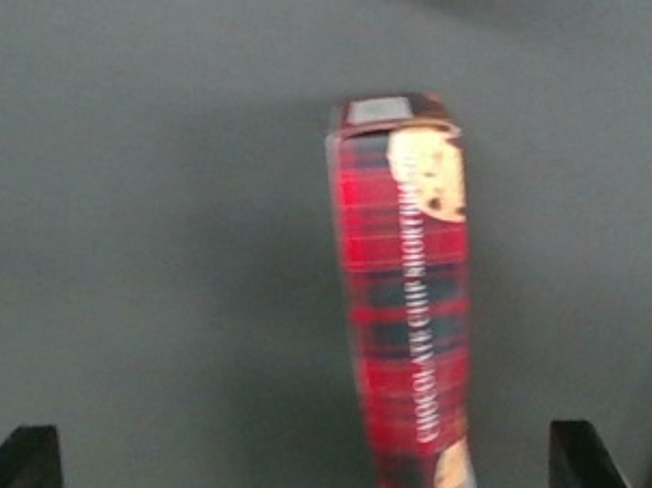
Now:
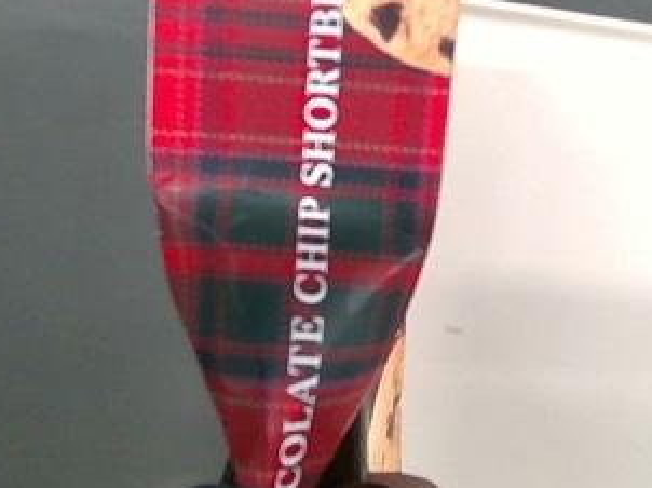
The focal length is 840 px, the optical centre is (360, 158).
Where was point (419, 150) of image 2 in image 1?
moved
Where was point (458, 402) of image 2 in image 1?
out of view
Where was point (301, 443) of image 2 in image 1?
moved
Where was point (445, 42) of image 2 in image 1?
moved
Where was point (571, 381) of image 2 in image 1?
out of view
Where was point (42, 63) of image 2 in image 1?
[555, 174]
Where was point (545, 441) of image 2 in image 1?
out of view
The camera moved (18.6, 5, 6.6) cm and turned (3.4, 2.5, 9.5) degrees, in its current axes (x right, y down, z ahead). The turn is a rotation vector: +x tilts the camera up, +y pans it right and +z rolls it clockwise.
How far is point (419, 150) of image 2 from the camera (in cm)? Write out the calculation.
Same point in image 1: it moved, so can't triangulate
Depth ≈ 10.5 cm
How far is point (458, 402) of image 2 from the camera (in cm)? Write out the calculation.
Same point in image 1: out of view, so can't triangulate
Depth ≈ 33.2 cm
